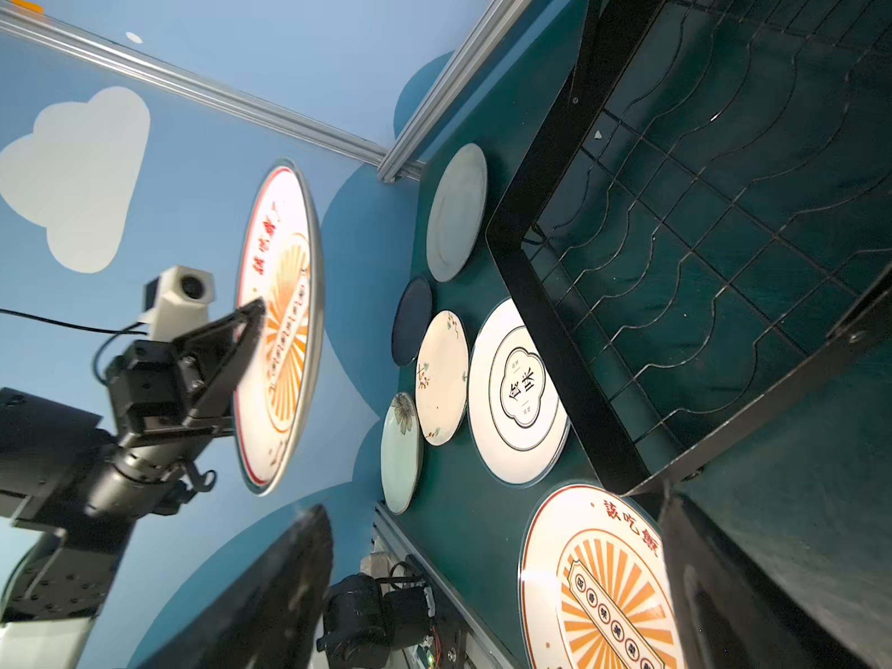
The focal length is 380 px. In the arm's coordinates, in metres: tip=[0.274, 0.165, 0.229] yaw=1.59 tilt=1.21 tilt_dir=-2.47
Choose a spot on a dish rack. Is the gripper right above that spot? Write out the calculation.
Dish rack: at (760, 191)
Where the gripper would land: (825, 486)
Error right in the image: about 0.014 m (as if seen from straight overhead; perspective puts the point's pixel left of the landing spot)
Error up in the image: about 0.169 m
Image right, in the arm's axes = (cos(yaw), sin(yaw)) = (cos(1.59), sin(1.59)) = (-0.019, 1.000)
Image up, in the arm's axes = (-sin(yaw), cos(yaw)) = (-1.000, -0.019)
Move = error right * image right + error up * image up = 0.014 * (-0.019, 1.000) + 0.169 * (-1.000, -0.019) = (-0.169, 0.011) m
New position = tip + move = (0.274, 0.165) + (-0.169, 0.011) = (0.105, 0.176) m
Length of the move = sqrt((-0.169)^2 + 0.011^2) = 0.169 m
Lined up (within 0.02 m)? 0.169 >= 0.02, so no
